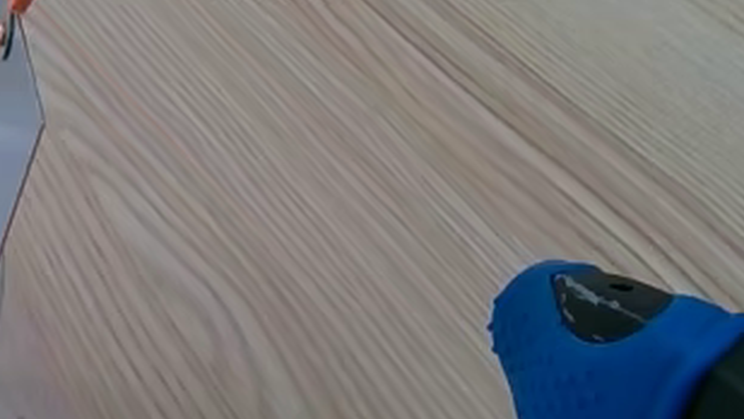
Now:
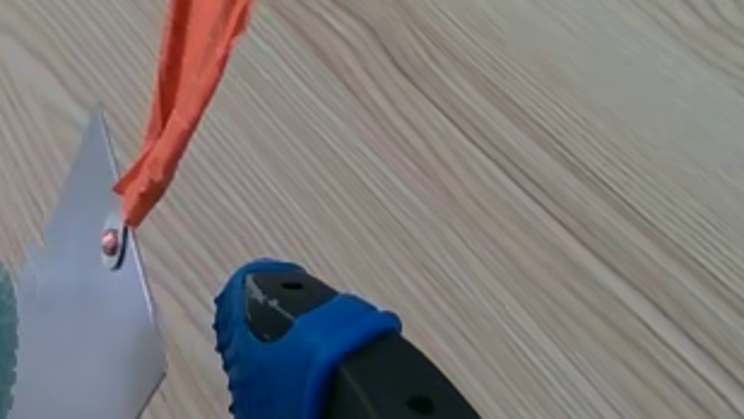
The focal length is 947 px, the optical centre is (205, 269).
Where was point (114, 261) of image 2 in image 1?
[3, 51]
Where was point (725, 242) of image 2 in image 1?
[644, 117]
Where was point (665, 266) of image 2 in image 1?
[586, 141]
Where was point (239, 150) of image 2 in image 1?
[179, 55]
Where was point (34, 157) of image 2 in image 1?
out of view
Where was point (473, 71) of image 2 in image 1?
out of view
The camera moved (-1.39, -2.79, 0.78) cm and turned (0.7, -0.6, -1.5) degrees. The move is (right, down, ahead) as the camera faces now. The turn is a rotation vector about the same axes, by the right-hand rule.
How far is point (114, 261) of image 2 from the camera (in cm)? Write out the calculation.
Same point in image 1: (3, 51)
Lens distortion: small
Without the rotation = (3, 51) rotated by (-0.7, 0.6, 1.5) degrees = (19, 59)
Shift in y = 59 − 261 = -202 px
Pixels from centre = 59 − 269 = -210 px
Depth = (focal length × move down − pixels from centre × move ahead) ÷ shift = (947 × (-2.79) − (-210) × 0.78) ÷ (-202) = (-2642.13 − (-163.8)) ÷ (-202) = -2478.33 ÷ (-202) = 12.3 cm
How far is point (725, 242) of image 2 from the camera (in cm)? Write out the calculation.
Same point in image 1: (644, 117)
Lens distortion: too large to triangulate
Depth ≈ 24.4 cm
